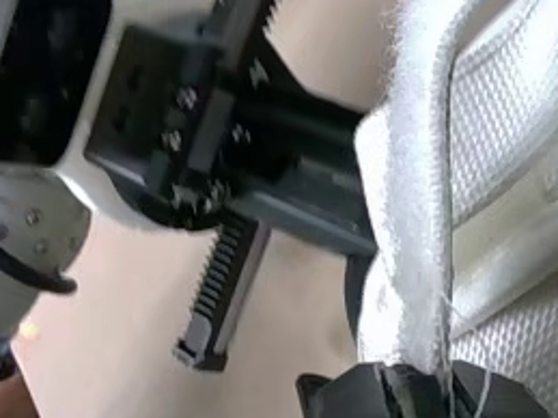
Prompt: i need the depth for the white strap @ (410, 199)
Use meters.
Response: 0.095 m

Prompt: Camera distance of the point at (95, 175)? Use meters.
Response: 0.207 m

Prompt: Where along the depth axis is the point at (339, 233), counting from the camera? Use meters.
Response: 0.187 m

